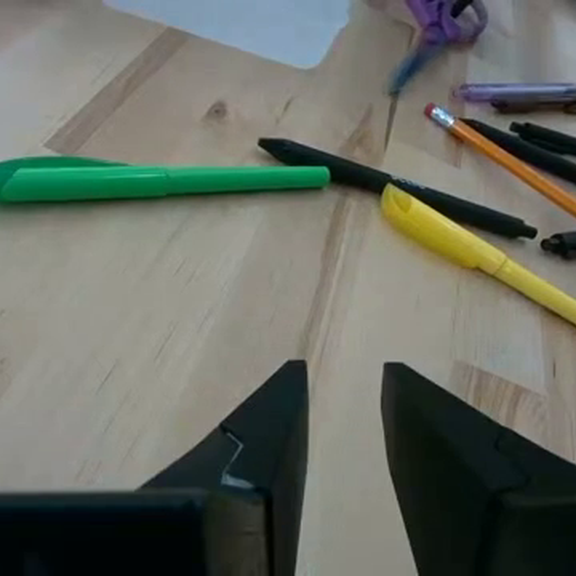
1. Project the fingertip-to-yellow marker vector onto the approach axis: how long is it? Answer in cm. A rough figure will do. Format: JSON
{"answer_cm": 13}
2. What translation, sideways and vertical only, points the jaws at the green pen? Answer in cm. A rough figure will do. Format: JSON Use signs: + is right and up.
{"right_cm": -7, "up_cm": 3}
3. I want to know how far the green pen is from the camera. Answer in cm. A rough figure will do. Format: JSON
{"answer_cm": 20}
